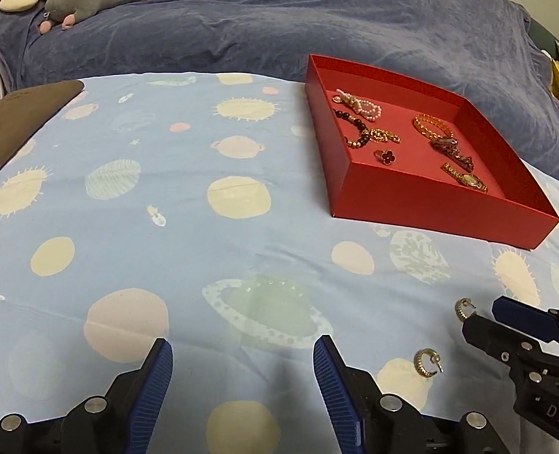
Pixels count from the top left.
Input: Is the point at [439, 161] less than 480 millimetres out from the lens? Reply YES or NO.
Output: YES.
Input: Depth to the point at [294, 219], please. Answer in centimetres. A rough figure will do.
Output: 21
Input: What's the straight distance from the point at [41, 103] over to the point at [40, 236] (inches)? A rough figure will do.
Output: 9
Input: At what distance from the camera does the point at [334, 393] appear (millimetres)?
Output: 89
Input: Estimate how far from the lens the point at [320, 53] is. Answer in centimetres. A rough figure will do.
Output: 71
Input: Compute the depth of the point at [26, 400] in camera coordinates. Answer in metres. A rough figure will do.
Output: 0.10
